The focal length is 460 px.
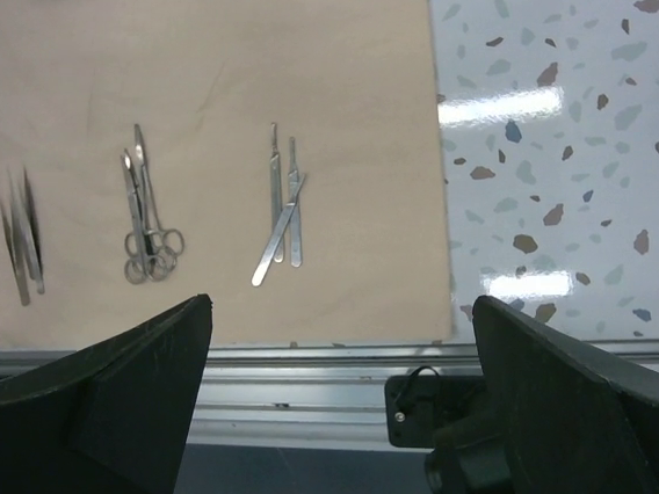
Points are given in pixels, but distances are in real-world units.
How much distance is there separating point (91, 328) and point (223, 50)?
13.48 inches

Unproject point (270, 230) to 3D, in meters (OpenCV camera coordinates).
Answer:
(-0.058, -0.017, 0.456)

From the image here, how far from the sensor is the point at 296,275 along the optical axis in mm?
456

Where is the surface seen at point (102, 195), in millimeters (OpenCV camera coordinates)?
(-246, -56, 500)

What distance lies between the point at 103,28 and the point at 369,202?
329 millimetres

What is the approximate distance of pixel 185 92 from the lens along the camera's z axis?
0.460 m

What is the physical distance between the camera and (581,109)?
374 mm

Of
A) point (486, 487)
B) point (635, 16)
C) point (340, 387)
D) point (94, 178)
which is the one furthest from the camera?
point (94, 178)

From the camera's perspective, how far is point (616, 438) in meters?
0.069

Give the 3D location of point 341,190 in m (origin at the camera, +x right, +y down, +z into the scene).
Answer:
(0.012, -0.053, 0.433)

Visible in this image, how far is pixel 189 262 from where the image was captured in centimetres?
48.4

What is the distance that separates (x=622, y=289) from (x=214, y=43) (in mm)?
440

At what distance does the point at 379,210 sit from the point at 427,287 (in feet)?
0.277

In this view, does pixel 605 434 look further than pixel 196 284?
No

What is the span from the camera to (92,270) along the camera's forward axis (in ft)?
1.696

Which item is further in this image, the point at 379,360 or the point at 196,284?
the point at 196,284

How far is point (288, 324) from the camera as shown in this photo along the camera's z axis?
1.527 feet

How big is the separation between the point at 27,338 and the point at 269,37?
1.481 ft

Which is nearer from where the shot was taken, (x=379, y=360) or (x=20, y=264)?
(x=379, y=360)

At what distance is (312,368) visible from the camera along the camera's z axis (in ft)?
1.528

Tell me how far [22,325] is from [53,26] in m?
0.343

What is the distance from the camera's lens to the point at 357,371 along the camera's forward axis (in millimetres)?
454

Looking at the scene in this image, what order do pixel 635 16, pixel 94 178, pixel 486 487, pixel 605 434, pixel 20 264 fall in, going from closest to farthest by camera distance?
1. pixel 605 434
2. pixel 486 487
3. pixel 635 16
4. pixel 94 178
5. pixel 20 264
